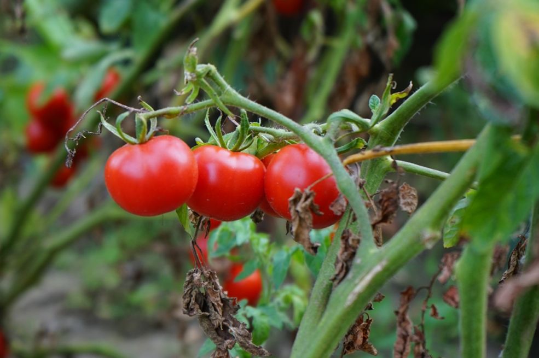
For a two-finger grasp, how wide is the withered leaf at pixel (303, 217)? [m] Looks like 0.02 meters.
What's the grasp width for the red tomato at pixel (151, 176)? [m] 0.06 meters
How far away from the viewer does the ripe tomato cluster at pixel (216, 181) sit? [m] 0.63 meters.
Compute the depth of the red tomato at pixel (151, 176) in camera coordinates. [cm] Maybe 60 centimeters.
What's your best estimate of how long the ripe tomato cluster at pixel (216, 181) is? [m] 0.16 meters end to end.
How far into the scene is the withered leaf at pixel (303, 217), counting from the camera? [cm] It's about 58 centimeters away.
